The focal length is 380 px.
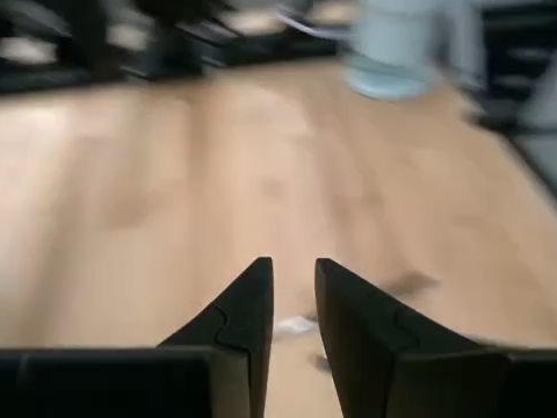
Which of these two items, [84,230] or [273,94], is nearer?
[84,230]

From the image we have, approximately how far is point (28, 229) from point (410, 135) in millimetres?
411

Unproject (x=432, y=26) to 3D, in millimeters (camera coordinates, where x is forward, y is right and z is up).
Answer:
(412, 165, 197)

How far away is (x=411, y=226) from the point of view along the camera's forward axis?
342 mm

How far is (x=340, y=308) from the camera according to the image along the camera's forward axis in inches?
3.12

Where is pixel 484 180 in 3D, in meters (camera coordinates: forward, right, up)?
(0.375, 0.200, 0.028)

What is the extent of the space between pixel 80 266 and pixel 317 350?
218mm

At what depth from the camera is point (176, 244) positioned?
0.339m

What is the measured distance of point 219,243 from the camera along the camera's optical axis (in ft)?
1.109

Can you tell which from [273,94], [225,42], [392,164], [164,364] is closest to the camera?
[164,364]

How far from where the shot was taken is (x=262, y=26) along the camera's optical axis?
0.587 m

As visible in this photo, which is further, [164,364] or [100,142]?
[100,142]

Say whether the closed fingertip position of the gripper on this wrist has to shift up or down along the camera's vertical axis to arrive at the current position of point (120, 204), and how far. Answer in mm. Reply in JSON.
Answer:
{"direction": "up", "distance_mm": 24}

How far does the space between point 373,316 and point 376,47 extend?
0.428 m

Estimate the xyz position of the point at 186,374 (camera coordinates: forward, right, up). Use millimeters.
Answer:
(34, -9, -15)

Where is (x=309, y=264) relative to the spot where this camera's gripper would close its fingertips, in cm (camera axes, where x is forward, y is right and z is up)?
(21.0, 2.1, -2.7)

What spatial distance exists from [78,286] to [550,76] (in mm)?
710

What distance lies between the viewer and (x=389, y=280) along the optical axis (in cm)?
30.7

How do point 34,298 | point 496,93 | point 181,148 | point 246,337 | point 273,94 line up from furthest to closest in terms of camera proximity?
1. point 496,93
2. point 273,94
3. point 181,148
4. point 34,298
5. point 246,337

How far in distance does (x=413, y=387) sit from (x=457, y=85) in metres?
0.511

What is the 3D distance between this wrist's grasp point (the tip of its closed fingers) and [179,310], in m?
0.214

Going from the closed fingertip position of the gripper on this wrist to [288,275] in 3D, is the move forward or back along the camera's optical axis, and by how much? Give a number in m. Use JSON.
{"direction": "forward", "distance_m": 0.204}

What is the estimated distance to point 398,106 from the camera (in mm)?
458

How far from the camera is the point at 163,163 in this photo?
16.18 inches

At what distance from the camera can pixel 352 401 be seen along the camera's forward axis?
0.076m

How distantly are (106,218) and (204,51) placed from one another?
0.285 metres
